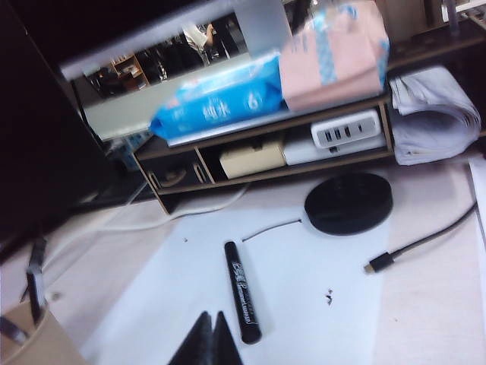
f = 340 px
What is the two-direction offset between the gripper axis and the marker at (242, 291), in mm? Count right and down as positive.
(1, 191)
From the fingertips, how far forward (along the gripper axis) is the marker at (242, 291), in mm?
173
